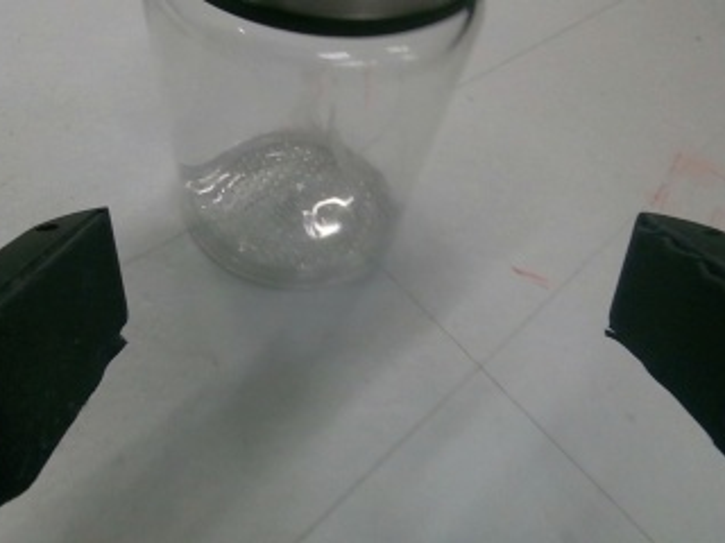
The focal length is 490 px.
> What's the distance from my viewpoint to the point at column 390, row 121?
(A) 49.7 cm
(B) 77.8 cm
(C) 20.3 cm
(D) 31.8 cm
C
> What's the distance from my viewpoint to the point at column 327, row 354?
(A) 14.4 cm
(B) 28.4 cm
A
> What's the distance from my viewpoint to the point at column 78, row 374?
(A) 2.6 cm
(B) 7.1 cm
(C) 11.7 cm
(D) 4.3 cm
B
> What's the distance from my viewpoint to the point at column 508, row 164?
(A) 7.8 cm
(B) 32.6 cm
(C) 12.6 cm
(D) 20.2 cm
D
> What's the distance from my viewpoint to the point at column 329, row 458?
(A) 22.8 cm
(B) 12.8 cm
(C) 7.2 cm
(D) 4.1 cm
B
